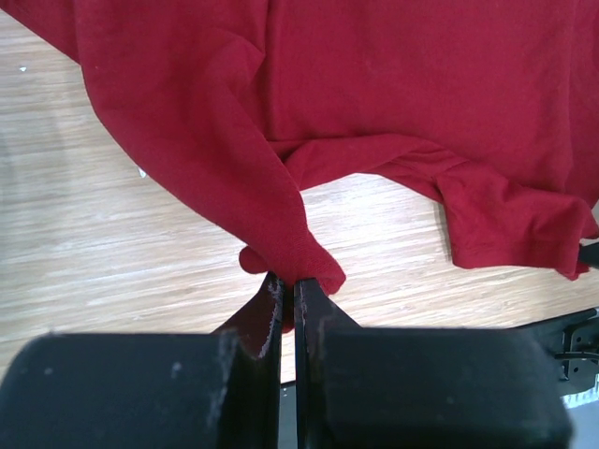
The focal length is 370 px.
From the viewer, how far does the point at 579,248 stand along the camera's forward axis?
349 mm

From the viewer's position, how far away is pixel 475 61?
0.31 metres

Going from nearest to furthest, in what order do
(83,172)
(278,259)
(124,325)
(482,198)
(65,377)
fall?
(65,377)
(278,259)
(83,172)
(124,325)
(482,198)

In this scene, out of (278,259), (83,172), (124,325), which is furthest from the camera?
(124,325)

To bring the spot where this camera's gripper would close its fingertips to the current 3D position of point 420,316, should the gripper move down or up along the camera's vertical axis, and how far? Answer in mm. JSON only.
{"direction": "down", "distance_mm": 72}

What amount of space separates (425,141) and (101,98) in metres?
0.25

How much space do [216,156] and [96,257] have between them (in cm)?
14.3

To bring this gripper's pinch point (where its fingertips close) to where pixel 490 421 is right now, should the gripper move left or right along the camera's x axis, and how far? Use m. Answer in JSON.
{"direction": "right", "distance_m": 0.019}

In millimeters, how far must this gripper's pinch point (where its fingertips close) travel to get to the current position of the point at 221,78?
165

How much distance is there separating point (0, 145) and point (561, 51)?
17.99 inches

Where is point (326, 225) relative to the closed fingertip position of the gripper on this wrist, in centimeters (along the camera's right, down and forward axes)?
(2.6, -1.9, 17.4)

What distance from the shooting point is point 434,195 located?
0.33 meters

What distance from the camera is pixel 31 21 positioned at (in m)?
0.24

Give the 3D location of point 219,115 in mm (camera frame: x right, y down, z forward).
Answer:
(-52, -72, 237)

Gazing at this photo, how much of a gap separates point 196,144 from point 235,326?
7.02 inches

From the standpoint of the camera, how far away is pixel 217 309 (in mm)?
321

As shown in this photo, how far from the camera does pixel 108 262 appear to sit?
0.29 metres

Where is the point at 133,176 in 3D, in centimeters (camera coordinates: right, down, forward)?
(-12.9, -3.9, 28.1)

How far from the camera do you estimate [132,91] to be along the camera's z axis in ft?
0.83

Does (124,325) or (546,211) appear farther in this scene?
(546,211)

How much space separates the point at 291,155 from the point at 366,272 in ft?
0.44

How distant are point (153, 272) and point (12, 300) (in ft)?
0.35

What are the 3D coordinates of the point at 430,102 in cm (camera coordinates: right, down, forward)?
(11.1, -10.6, 31.1)

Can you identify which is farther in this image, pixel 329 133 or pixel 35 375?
pixel 329 133

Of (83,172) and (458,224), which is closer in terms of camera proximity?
(83,172)

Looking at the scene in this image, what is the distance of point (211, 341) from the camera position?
0.03 m

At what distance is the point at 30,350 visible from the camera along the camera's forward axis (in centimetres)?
3.3
